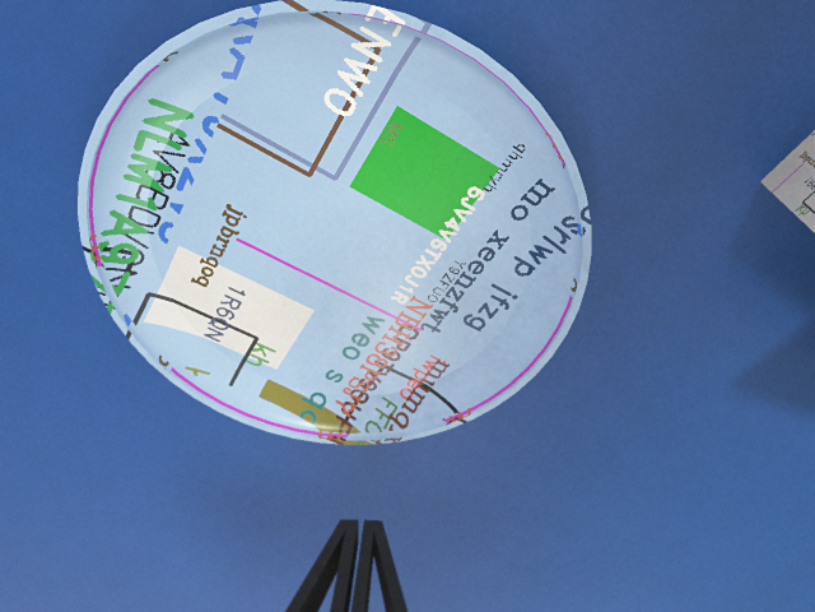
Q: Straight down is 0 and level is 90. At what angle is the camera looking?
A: about 36°
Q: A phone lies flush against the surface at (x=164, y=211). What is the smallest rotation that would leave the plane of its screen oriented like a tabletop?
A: about 0°
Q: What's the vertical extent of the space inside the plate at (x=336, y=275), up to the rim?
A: about 0.4 in
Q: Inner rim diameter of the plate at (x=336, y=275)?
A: about 5.6 in
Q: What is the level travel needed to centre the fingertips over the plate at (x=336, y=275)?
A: about 0.6 in
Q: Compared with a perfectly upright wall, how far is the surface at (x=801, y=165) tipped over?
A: about 0°
